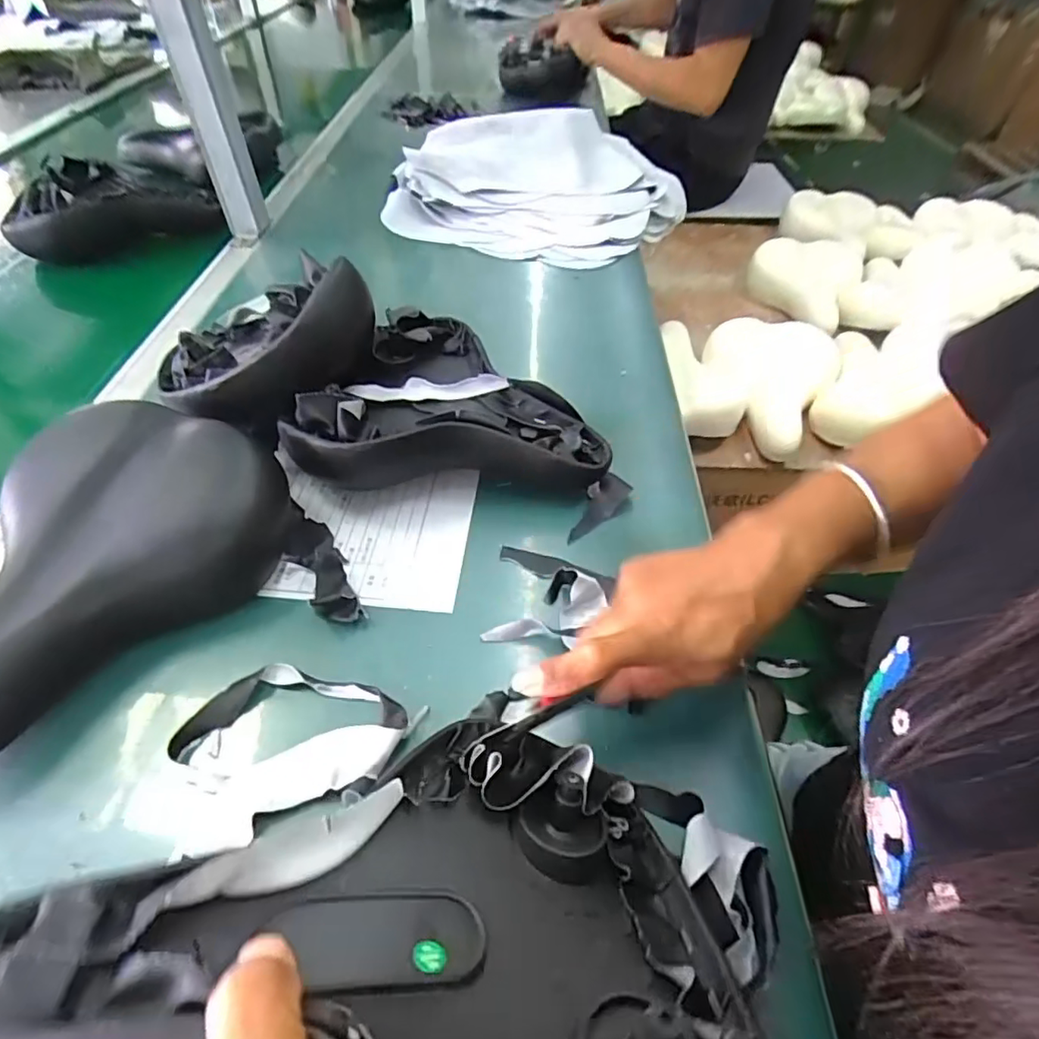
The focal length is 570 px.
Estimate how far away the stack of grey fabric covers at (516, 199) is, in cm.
80.5
